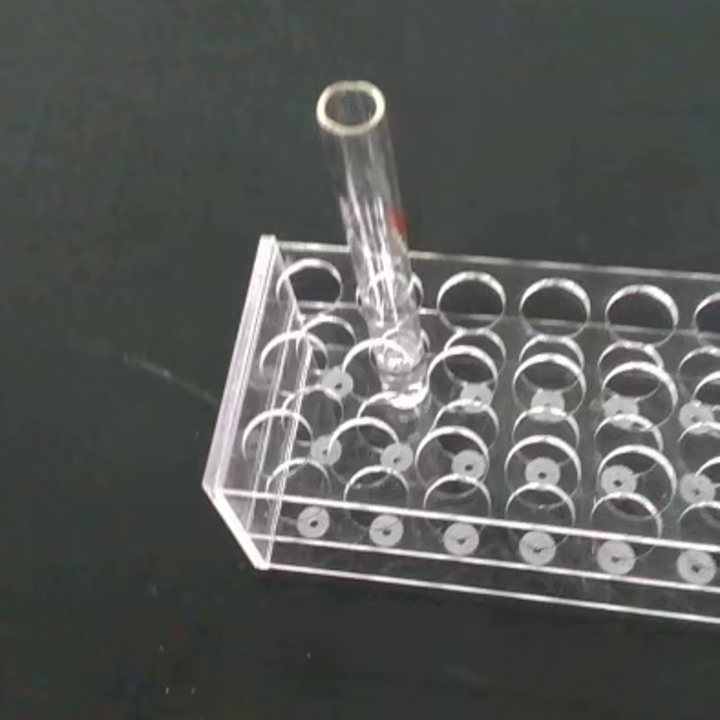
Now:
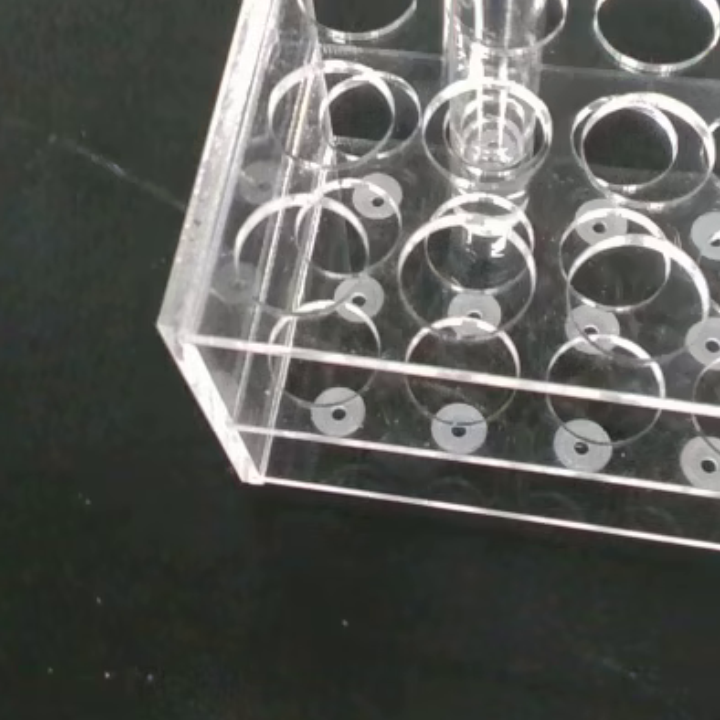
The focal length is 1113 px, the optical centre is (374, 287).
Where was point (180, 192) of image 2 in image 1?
[207, 388]
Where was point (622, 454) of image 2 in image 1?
[484, 543]
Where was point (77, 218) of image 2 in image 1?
[146, 404]
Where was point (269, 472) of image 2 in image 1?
[272, 561]
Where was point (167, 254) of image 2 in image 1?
[203, 426]
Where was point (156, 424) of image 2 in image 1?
[200, 536]
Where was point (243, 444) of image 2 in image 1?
[255, 546]
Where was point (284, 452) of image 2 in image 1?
[280, 549]
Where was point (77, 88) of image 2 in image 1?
[143, 318]
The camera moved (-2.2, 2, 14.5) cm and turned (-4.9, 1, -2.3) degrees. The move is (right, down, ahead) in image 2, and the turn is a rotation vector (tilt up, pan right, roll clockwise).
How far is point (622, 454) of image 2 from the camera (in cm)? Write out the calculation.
In image 1: (484, 543)
Lens distortion: small
With the camera's turn undone = (484, 543) rotated by (4.9, -1, 2.3) degrees = (455, 448)
Parallax in x = 455 − 622 = -167 px
Pixels from centre = 455 − 374 = 81 px
Depth = (focal length × move right − pixels from centre × move ahead) ÷ parallax = (1113 × (-2.2) − 81 × 14.5) ÷ (-167) = (-2448.6 − 1174.5) ÷ (-167) = -3623.1 ÷ (-167) = 21.7 cm
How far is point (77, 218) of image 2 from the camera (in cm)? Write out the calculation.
In image 1: (146, 404)
Lens distortion: small
With the camera's turn undone = (146, 404) rotated by (4.9, -1, 2.3) degrees = (124, 299)
Parallax in y = 299 − 218 = 81 px
Pixels from centre = 299 − 287 = 12 px
Depth = (focal length × move down − pixels from centre × move ahead) ÷ parallax = (1113 × 2 − 12 × 14.5) ÷ 81 = (2226 − 174) ÷ 81 = 2052 ÷ 81 = 25.3 cm
